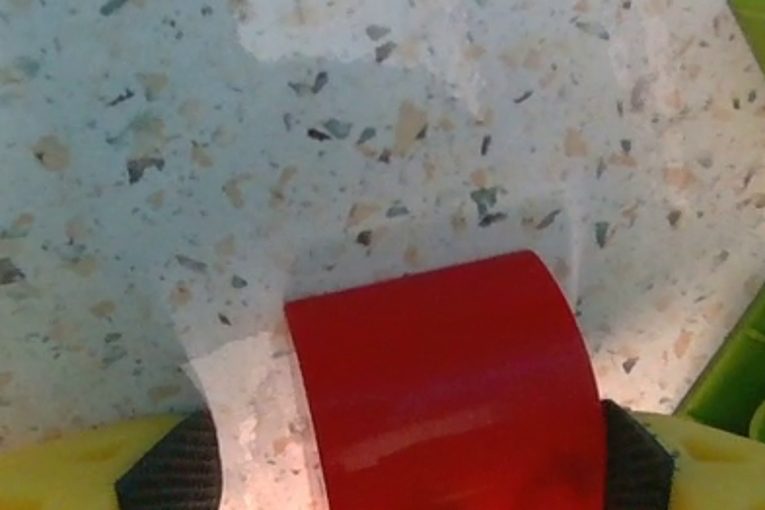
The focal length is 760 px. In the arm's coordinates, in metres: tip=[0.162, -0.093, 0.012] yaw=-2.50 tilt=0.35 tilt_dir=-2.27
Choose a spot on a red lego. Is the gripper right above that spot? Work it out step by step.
Red lego: at (438, 454)
Spot straight below the gripper: (399, 448)
Error right in the picture ≈ 0.000 m
Error up in the picture ≈ 0.010 m
Picture right, in the arm's axes = (cos(yaw), sin(yaw)) = (cos(-2.50), sin(-2.50)) = (-0.801, -0.598)
Picture up, in the arm's axes = (-sin(yaw), cos(yaw)) = (0.598, -0.801)
Move = error right × picture right + error up × picture up = 0.000 × (-0.801, -0.598) + 0.010 × (0.598, -0.801) = (0.006, -0.008) m
Goal = tip + move = (0.162, -0.093) + (0.006, -0.008) = (0.168, -0.101) m
Length of the move = √(0.006² + (-0.008)²) = 0.010 m
Lined up (within 0.02 m)? 0.010 < 0.02, so yes
